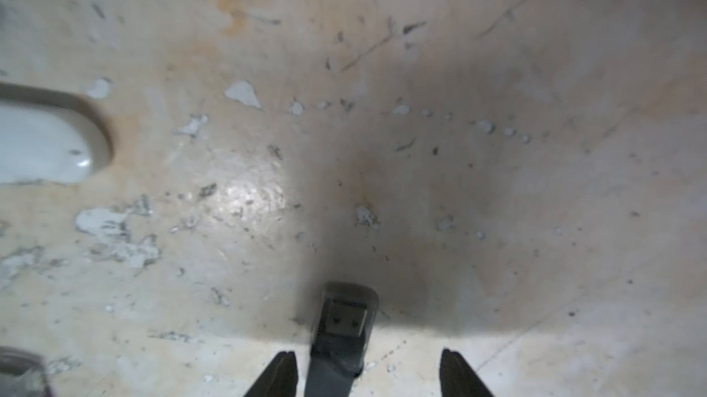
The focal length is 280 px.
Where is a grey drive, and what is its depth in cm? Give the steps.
Pixel: (338, 354)
Edges: (312, 338), (365, 351)
Span in the image = √((365 − 312)² + (351 − 338)²) = 55 px
Physical span ≈ 1.9 cm
Depth = focal length × physical span / span in the image = 280 × 1.9 / 55 = 9.7 cm
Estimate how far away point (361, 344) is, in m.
0.098
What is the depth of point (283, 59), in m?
0.066
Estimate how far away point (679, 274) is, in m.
0.096
